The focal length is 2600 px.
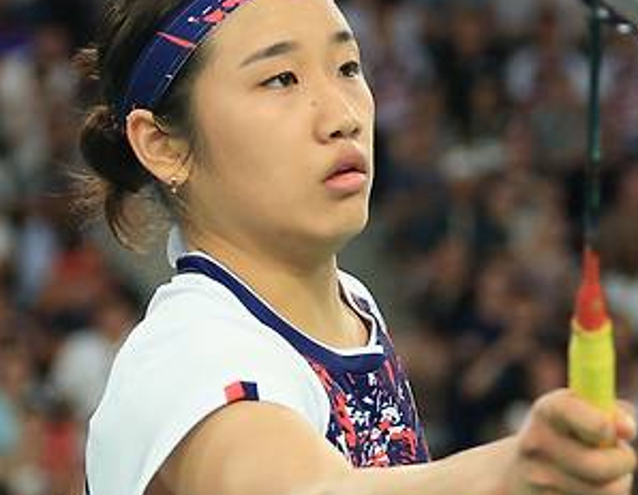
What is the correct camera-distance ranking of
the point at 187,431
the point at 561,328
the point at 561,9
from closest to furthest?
the point at 187,431, the point at 561,328, the point at 561,9

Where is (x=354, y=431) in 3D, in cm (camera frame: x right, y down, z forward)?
(4, 23, 320)

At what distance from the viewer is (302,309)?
3280 mm

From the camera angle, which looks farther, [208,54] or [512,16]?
[512,16]

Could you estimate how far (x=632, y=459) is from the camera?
94.6 inches

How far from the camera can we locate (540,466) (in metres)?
2.42

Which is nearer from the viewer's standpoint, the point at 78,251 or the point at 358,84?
the point at 358,84

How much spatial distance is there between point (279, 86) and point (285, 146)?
0.08 metres

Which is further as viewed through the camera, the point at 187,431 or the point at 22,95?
the point at 22,95

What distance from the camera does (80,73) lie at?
3.68 meters

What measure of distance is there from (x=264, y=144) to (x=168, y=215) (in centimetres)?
34

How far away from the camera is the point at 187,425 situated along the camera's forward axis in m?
2.87

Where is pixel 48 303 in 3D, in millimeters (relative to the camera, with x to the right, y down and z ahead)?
(-1285, 263, 12435)

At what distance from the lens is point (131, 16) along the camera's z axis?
3.34 m

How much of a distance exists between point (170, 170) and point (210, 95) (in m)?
0.14

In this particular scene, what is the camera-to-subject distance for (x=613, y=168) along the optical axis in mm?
13606

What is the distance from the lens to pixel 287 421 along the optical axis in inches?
111

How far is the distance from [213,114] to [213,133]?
0.08 ft

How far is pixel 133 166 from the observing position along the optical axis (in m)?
3.48

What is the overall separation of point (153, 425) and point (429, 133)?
10.9 metres

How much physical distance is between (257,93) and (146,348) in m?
0.36

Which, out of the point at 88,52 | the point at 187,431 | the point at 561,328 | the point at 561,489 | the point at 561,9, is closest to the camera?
the point at 561,489

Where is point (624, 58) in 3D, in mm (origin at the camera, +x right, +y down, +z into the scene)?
(1704, -1052, 14427)
